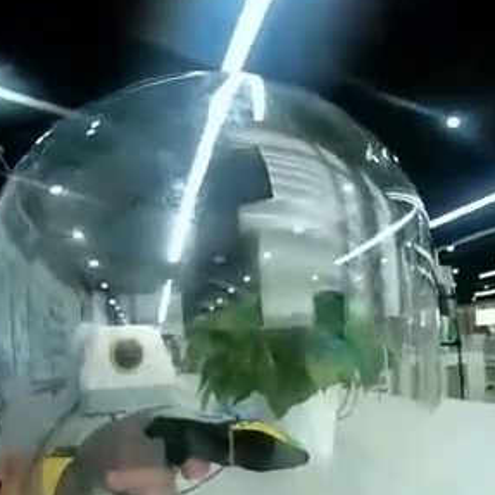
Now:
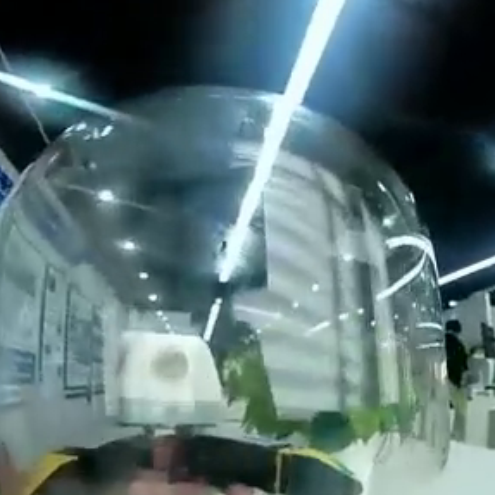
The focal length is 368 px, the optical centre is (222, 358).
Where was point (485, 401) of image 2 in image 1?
[442, 357]
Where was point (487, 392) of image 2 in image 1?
[442, 348]
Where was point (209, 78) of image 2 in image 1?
[148, 59]
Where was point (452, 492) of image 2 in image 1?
[417, 439]
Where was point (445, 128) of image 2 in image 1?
[386, 95]
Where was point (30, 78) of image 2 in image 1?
out of view
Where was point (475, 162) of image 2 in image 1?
[417, 127]
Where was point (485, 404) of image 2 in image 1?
[443, 361]
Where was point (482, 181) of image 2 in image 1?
[425, 145]
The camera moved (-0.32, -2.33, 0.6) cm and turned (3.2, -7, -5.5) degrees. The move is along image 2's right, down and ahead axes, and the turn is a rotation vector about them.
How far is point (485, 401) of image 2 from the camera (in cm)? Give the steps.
Match in image 1: (442, 357)
Lens distortion: too large to triangulate
Estimated depth ~ 328.6 cm
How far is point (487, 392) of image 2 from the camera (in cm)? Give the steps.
Match in image 1: (442, 348)
Lens distortion: too large to triangulate
Estimated depth ~ 328.6 cm
